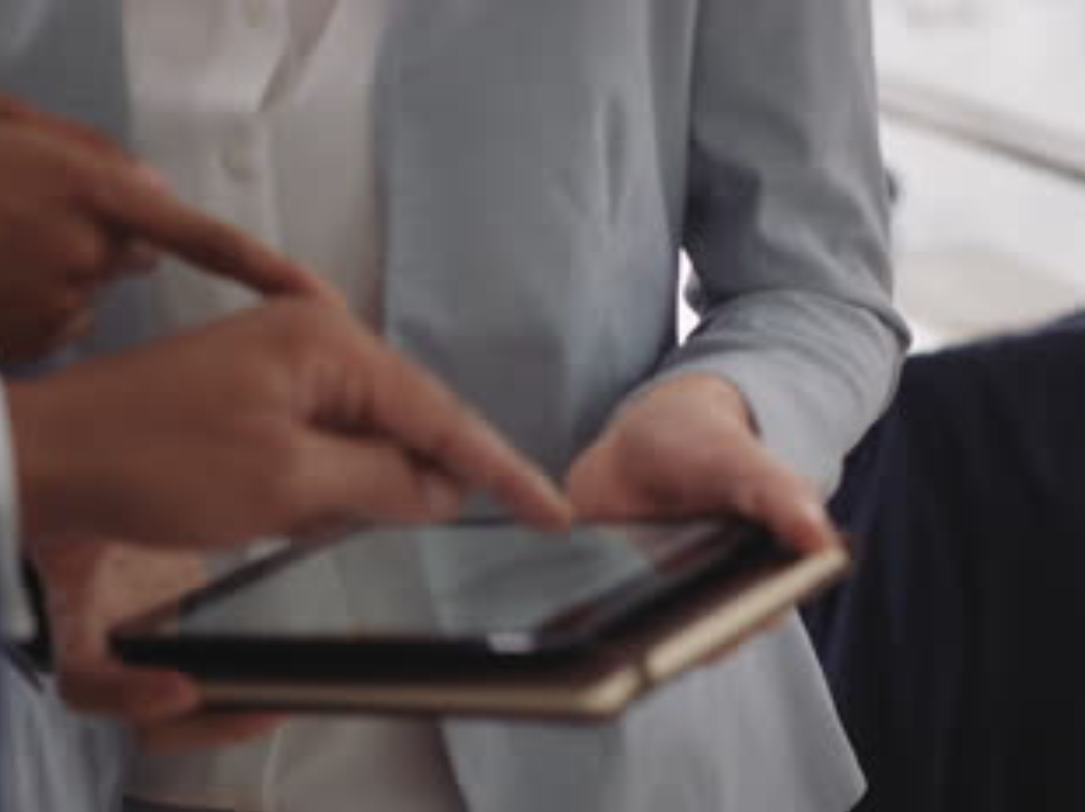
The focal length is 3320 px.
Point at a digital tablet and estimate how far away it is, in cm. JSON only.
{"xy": [477, 621], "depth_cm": 108.0}
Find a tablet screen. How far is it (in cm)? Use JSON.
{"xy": [449, 586], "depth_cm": 113.2}
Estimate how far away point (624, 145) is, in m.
1.295
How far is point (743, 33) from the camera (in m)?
1.301
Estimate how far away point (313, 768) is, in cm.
131.8
